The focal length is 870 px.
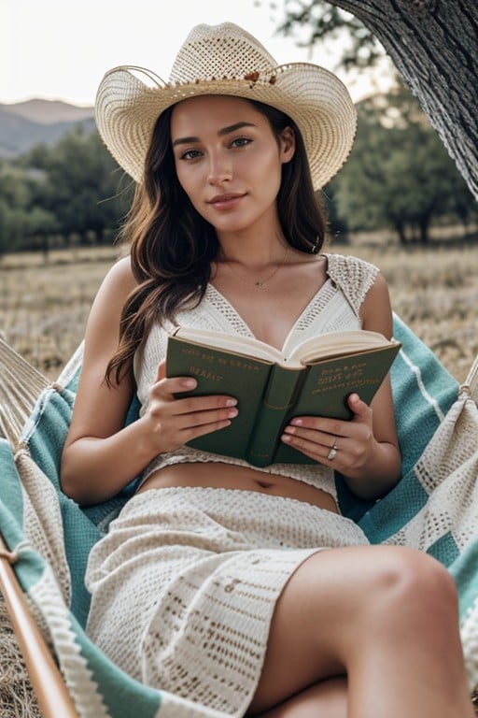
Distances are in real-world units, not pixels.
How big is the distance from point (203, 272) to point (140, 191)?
0.36 meters

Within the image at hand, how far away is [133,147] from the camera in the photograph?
2.38m

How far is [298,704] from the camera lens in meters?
1.36

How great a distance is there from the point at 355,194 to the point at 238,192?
11.8 meters

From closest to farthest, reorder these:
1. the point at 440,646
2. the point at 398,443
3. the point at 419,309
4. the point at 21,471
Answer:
the point at 440,646 < the point at 21,471 < the point at 398,443 < the point at 419,309

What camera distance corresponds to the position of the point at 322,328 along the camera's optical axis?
2062 millimetres

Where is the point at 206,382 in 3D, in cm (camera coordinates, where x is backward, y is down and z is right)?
(-164, 5, -6)

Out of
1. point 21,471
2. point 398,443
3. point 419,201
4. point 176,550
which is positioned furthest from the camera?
point 419,201

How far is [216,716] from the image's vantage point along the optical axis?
126 centimetres

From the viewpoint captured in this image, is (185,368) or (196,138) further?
(196,138)

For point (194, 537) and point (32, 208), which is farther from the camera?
point (32, 208)

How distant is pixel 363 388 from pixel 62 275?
9.11 m

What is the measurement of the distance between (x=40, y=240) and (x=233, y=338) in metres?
13.3

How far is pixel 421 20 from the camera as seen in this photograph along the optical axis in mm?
2164

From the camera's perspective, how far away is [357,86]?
639 centimetres

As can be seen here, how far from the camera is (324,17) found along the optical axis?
4930 mm

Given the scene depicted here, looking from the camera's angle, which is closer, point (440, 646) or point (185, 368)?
point (440, 646)

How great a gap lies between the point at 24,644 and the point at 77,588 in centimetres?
45

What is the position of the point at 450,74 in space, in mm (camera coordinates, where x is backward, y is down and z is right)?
(-2203, -722, 537)

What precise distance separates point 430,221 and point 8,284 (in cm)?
695

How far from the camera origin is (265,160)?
2.06 metres

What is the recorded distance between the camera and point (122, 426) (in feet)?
6.84

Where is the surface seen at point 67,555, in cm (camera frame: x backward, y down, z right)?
(-183, 41, -36)
